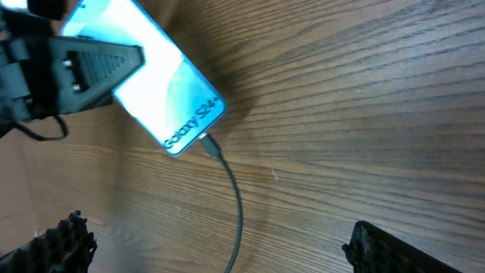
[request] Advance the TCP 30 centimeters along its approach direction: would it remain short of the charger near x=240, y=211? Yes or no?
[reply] No
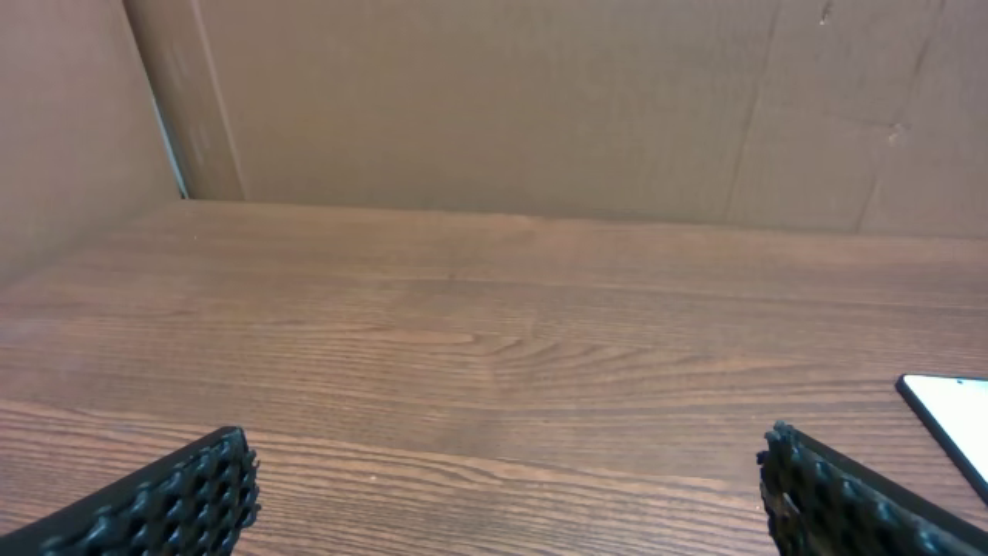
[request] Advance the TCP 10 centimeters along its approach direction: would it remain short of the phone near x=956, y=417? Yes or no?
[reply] Yes
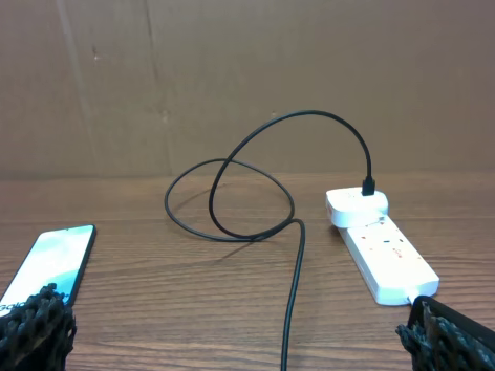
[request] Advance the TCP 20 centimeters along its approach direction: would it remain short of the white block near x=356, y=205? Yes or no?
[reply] Yes
